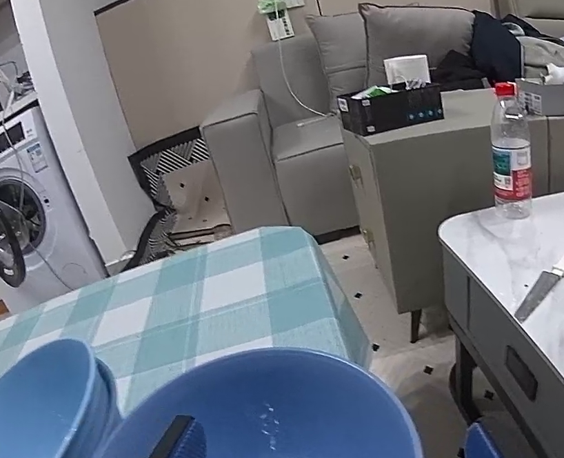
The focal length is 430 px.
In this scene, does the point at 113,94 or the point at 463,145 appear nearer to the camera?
the point at 463,145

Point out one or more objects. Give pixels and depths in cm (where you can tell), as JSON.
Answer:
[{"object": "grey sofa", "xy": [307, 114]}, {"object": "checked tablecloth", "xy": [190, 294], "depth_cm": 50.2}, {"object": "washing machine", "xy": [18, 211], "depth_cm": 147.9}]

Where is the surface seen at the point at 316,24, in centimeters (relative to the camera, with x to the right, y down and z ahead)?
(11.4, -85.9, 161.3)

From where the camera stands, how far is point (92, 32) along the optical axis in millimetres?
1743

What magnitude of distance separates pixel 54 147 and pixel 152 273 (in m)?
1.27

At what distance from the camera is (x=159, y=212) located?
2.12 metres

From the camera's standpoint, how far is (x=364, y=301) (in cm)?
113.8

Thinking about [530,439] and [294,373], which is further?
[530,439]

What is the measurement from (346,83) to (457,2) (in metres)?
0.81

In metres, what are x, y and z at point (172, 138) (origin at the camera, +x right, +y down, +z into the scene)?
(-0.547, -0.464, 2.033)

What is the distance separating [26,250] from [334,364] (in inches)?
71.96

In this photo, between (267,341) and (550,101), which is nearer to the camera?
(267,341)

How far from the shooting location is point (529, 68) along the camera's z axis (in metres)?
1.20

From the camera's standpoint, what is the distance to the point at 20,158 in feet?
4.84

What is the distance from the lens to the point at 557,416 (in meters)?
0.34

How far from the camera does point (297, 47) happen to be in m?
1.75

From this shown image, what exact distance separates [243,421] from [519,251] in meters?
0.49

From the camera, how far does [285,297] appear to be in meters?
0.43
